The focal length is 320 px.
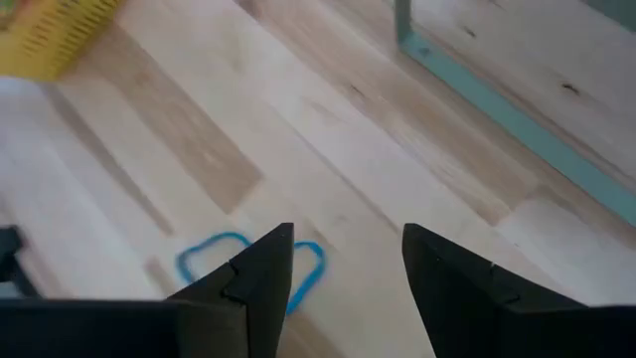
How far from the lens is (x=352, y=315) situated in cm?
23.3

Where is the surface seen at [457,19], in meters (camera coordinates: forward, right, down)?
(0.235, 0.102, -0.119)

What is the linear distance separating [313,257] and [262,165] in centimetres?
8.3

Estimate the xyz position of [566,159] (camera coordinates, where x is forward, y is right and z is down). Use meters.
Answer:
(0.210, 0.163, -0.014)

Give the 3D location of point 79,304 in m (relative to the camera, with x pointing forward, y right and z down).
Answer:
(0.036, -0.027, 0.014)

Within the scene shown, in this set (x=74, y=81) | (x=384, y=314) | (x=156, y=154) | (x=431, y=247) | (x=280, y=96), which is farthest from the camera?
(x=74, y=81)

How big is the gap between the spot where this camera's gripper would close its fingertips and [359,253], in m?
0.133

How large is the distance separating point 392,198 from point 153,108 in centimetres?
22.5

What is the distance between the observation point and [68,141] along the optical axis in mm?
311

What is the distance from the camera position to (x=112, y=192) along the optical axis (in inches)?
11.54

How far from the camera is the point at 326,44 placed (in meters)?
0.258

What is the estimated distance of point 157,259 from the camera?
10.85 inches

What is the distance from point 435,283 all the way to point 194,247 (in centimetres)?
23.1

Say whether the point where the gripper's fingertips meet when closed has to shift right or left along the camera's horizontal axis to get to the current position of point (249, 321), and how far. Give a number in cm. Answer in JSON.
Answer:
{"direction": "left", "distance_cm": 2.4}

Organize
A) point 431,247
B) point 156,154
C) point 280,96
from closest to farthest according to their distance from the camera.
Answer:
1. point 431,247
2. point 280,96
3. point 156,154

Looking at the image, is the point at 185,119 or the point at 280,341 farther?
the point at 185,119

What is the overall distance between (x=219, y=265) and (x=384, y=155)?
0.516 feet

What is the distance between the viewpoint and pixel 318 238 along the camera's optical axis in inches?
9.63

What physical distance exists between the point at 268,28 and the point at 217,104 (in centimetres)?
7.8

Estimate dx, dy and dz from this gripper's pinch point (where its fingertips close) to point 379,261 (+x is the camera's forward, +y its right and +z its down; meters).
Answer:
(0.123, 0.033, 0.039)

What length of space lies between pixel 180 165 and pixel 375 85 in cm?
17.7

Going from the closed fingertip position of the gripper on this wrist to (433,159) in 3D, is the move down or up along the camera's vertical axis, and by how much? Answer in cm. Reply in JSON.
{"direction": "up", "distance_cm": 3.4}

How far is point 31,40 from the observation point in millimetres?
275

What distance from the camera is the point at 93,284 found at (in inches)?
11.35

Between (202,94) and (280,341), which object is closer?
(280,341)

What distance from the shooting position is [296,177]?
0.831 feet

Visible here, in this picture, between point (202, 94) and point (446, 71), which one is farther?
point (202, 94)
